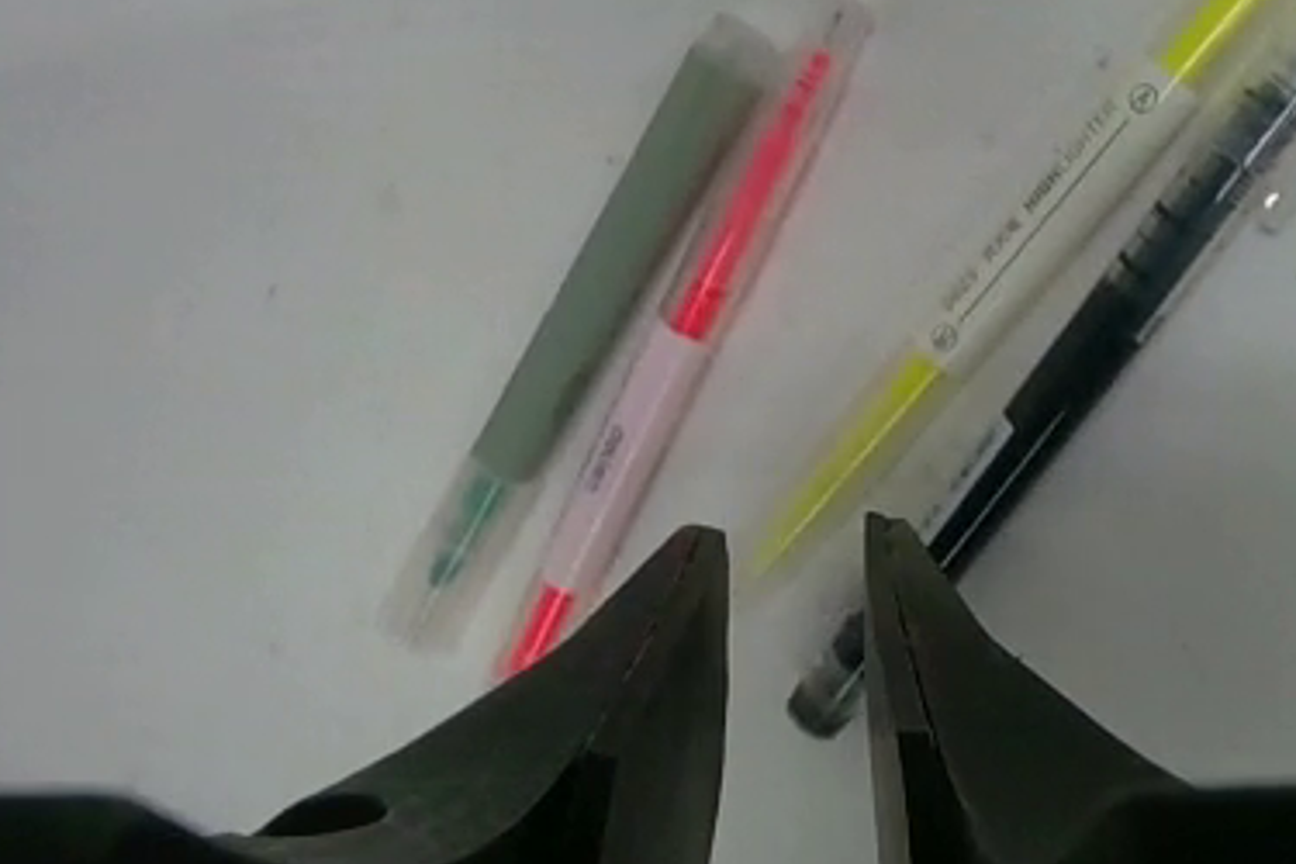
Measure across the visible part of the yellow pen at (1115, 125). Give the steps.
Actual size ~ 1.1 cm
Endpoints: (1091, 105), (1155, 158)
Apparent size = sqrt((1155 - 1091)**2 + (158 - 105)**2) = 83 px
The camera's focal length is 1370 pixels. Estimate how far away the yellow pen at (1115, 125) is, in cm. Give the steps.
Depth = focal length * actual size / apparent size = 1370 * 1.1 / 83 = 18.2 cm
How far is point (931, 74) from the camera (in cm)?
18.7
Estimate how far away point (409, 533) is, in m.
0.239
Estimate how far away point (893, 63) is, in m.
0.189
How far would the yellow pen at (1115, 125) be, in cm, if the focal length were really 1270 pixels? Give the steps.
Depth = focal length * actual size / apparent size = 1270 * 1.1 / 83 = 16.8 cm
